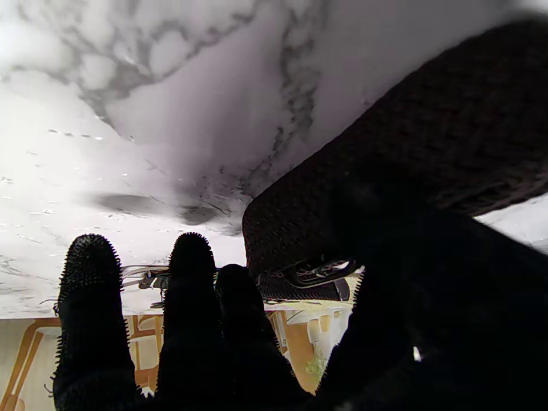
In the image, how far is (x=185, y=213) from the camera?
0.15 m

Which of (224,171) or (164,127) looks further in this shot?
(224,171)

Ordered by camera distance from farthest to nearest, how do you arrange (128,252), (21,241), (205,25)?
1. (128,252)
2. (21,241)
3. (205,25)

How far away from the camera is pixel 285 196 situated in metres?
0.11

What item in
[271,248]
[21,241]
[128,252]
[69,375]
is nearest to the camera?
[69,375]

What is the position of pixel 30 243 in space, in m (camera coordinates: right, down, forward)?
(-0.131, 0.020, 0.161)

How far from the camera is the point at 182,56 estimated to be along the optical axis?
0.233 feet

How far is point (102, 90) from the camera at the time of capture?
7.7 centimetres

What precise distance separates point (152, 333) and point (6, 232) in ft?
1.91

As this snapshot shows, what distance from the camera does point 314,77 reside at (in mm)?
83

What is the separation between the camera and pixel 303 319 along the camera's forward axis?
110.2cm

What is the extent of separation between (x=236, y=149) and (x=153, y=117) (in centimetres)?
2.9

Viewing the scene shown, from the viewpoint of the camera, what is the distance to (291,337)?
40.09 inches

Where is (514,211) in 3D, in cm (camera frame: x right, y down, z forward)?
(16.1, 0.4, 21.3)

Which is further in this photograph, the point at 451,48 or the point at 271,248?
the point at 271,248

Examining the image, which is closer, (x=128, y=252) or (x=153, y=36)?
(x=153, y=36)

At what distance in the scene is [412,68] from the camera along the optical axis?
7.8cm

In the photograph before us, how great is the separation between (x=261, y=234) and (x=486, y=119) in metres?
0.08

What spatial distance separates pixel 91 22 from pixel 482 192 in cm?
9.6

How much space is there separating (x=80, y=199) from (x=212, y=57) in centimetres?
9.0

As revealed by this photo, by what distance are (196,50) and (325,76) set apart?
1.31 inches

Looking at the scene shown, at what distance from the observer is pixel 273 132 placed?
10.2 cm

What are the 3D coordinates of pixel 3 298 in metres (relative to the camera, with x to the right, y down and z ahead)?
(-0.246, 0.084, 0.270)
